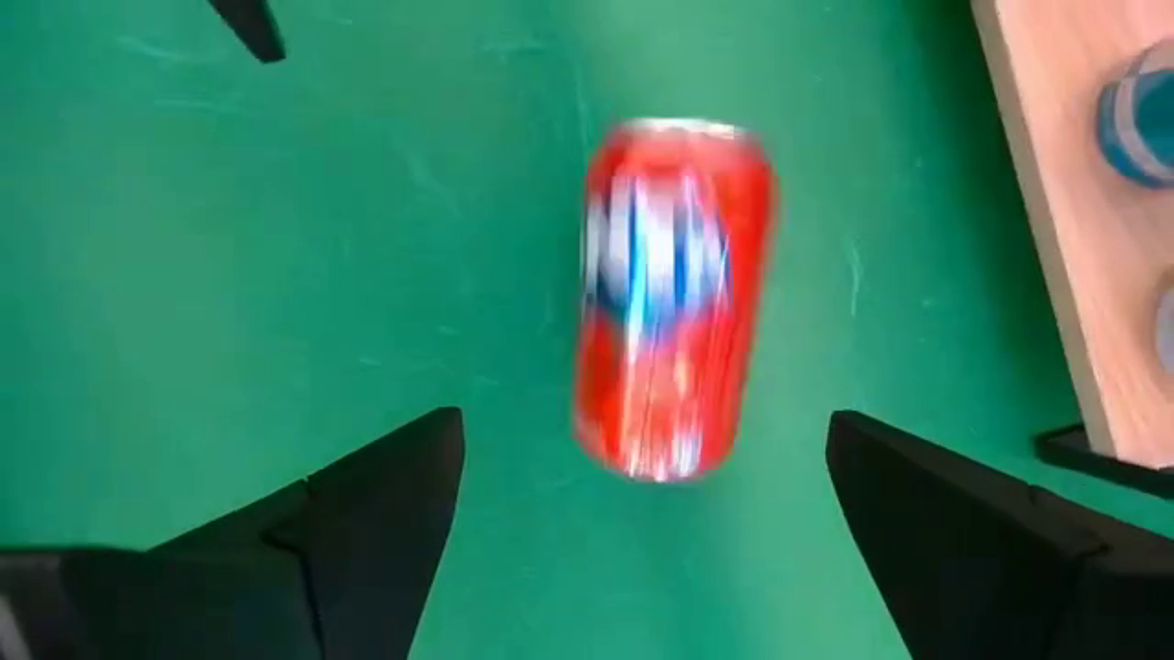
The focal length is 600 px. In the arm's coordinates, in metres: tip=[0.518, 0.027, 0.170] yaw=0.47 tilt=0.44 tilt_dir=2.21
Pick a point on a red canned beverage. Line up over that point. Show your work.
Red canned beverage: pixel (670, 292)
Going straight down, the gripper lands at: (644, 396)
Gap right in the picture ~ 0.006 m
Gap up in the picture ~ 0.033 m
Picture right, in the arm's axes = (cos(yaw), sin(yaw)) = (cos(0.47), sin(0.47)) = (0.892, 0.453)
Picture up, in the arm's axes = (-sin(yaw), cos(yaw)) = (-0.453, 0.892)
Move = gap right * picture right + gap up * picture up = 0.006 * (0.892, 0.453) + 0.033 * (-0.453, 0.892) = (-0.010, 0.032) m
New position = tip + move = (0.518, 0.027) + (-0.010, 0.032) = (0.508, 0.059) m
Distance to move = sqrt((-0.010)**2 + 0.032**2) = 0.034 m
Lined up before moving (within 0.02 m)? 0.034 >= 0.02, so no
